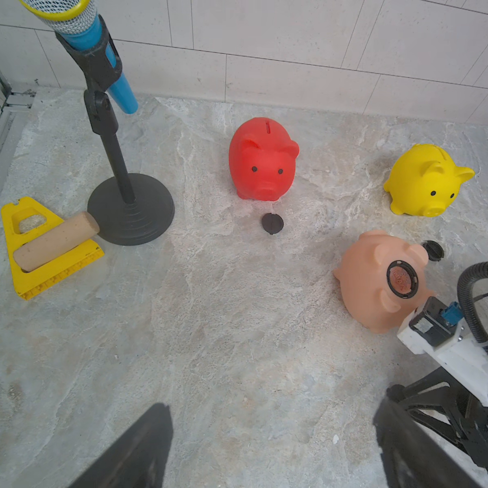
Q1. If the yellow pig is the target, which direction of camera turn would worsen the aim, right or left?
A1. left

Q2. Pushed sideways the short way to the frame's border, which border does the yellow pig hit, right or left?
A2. right

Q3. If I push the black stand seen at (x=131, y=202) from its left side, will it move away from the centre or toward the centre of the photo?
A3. toward the centre

